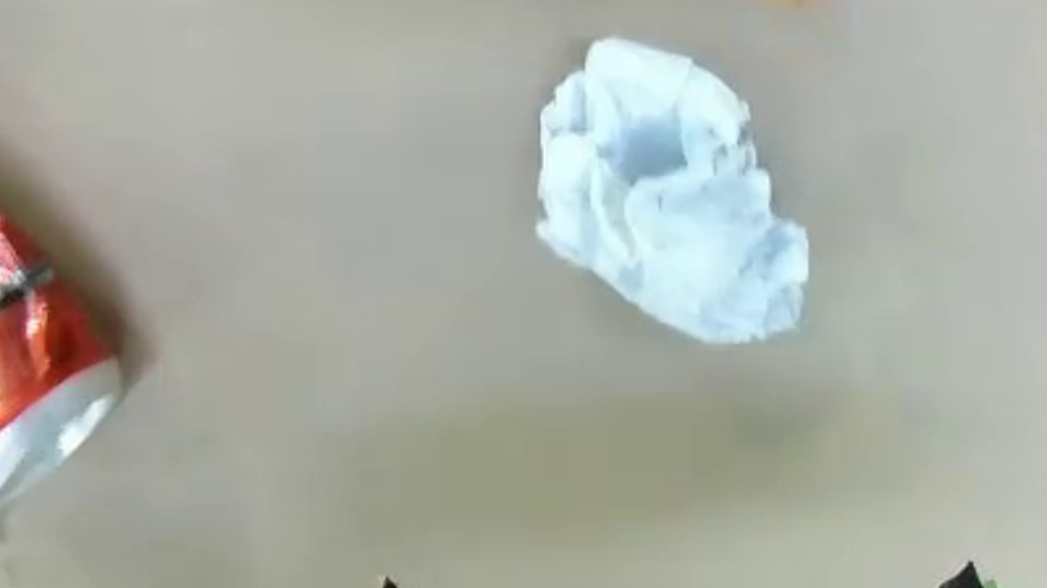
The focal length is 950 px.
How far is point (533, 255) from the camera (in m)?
0.203
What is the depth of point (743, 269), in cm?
17.7
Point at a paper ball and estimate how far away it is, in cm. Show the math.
Position in the image: (667, 227)
Opposite edges: (547, 105), (807, 279)
Size in the image = sqrt((807 - 547)^2 + (279 - 105)^2) = 313 px
Real size ≈ 6.2 cm
Depth = focal length * real size / size in the image = 950 * 6.2 / 313 = 18.8 cm
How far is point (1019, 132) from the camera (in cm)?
20.1
